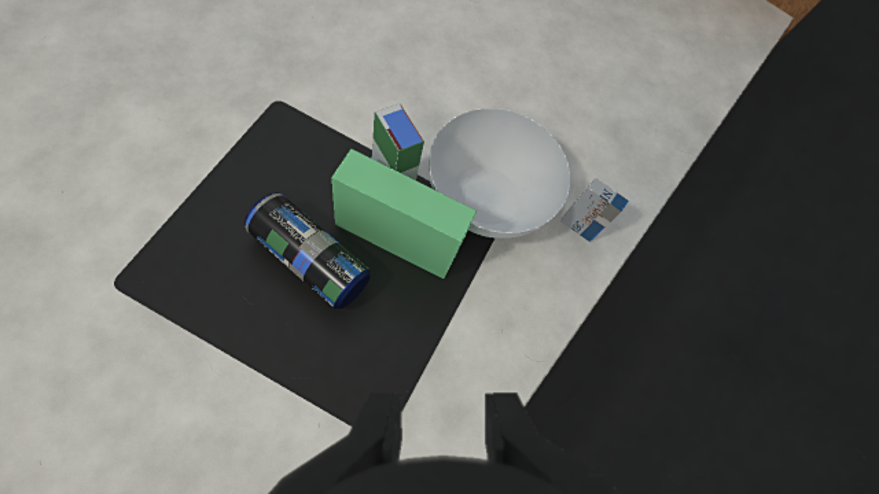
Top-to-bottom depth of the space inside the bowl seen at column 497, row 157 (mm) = 64
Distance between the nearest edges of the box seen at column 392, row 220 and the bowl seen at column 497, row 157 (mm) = 4
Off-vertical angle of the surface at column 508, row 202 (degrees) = 90
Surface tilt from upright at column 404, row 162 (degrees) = 0
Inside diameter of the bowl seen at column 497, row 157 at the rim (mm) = 156
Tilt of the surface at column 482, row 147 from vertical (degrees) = 43
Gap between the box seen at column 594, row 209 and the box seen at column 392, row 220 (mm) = 137
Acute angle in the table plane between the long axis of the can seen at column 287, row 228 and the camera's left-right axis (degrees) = 40
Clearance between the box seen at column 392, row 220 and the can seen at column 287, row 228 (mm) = 22
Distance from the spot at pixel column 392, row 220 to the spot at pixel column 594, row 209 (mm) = 229
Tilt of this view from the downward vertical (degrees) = 25
